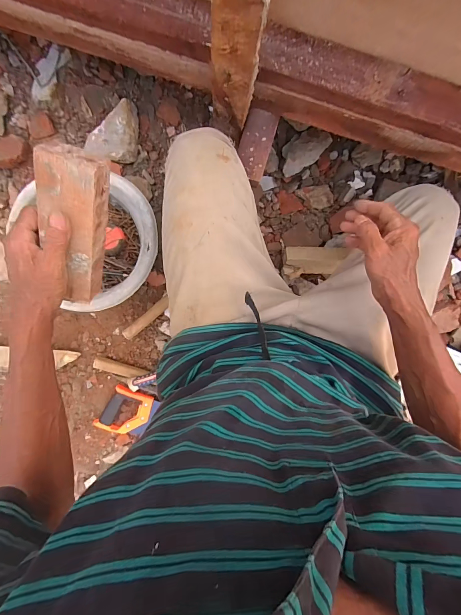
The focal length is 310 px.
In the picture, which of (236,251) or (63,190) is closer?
(63,190)

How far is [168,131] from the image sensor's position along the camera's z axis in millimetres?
678

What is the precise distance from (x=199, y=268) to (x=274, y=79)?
11.30 inches

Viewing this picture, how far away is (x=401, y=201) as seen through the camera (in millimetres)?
506

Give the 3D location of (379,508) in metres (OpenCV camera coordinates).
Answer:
(0.088, 0.119, 0.181)

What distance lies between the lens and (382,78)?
1.360 ft

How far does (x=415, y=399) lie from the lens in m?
0.381

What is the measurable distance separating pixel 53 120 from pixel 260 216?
503mm

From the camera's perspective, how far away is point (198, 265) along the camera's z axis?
0.457 meters

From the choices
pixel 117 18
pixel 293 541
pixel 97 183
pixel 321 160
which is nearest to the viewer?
pixel 293 541

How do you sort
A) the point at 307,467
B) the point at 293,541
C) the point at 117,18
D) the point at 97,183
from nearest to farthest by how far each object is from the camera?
the point at 293,541 < the point at 307,467 < the point at 97,183 < the point at 117,18

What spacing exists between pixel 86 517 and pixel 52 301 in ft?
0.693

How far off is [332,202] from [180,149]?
39.8cm

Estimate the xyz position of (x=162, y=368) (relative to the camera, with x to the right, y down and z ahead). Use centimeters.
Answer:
(-10.5, 9.5, 47.2)

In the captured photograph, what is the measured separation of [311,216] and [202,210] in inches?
14.83

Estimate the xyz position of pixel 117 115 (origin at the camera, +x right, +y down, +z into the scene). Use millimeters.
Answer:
(-241, -409, 651)

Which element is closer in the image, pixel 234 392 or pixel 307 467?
pixel 307 467

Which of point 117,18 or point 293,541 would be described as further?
point 117,18

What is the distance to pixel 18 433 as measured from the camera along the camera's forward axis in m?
0.304

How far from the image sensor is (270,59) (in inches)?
16.35

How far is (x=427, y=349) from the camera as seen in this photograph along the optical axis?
13.80 inches

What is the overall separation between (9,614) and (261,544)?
0.413 ft

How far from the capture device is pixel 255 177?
0.526 meters
